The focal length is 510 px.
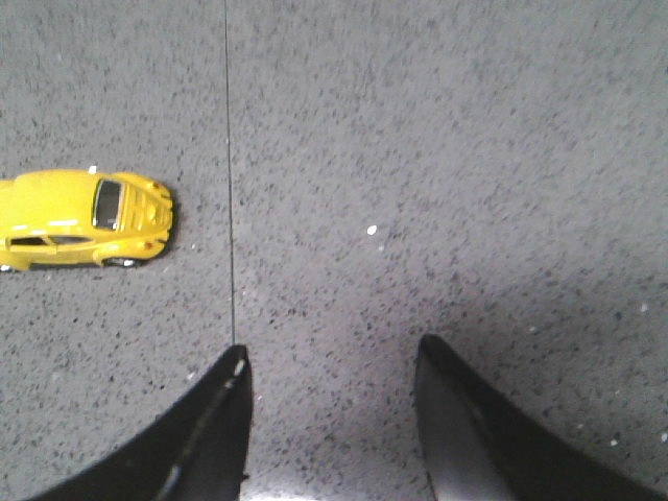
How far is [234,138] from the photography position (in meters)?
0.291

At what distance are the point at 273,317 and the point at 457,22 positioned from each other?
0.650 ft

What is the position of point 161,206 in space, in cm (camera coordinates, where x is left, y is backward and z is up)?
(8.7, -26.6, 1.7)

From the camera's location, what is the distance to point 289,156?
11.11 inches

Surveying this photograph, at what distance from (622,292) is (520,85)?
120 mm

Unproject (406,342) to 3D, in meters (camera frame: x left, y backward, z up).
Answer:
(-0.035, -0.238, -0.048)

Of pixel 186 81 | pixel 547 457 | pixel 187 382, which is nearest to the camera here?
pixel 547 457

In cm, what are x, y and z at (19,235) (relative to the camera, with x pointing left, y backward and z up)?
(14.9, -24.9, 0.1)

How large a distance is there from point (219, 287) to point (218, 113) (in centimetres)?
10.5

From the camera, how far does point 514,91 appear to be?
27.7cm

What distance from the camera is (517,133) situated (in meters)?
0.268

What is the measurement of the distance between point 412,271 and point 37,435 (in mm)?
196

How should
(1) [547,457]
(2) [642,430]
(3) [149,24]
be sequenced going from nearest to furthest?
1. (1) [547,457]
2. (2) [642,430]
3. (3) [149,24]

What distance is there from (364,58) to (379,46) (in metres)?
0.012

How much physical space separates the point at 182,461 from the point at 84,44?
0.334 m

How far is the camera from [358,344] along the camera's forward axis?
24.1cm

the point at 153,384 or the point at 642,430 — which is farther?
the point at 153,384

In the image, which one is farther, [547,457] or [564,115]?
[564,115]

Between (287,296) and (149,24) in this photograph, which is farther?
(149,24)

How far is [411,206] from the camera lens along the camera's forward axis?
0.859 feet

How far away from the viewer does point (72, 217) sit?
0.805 ft

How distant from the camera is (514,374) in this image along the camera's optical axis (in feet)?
0.745

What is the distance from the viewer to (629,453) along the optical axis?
211 mm
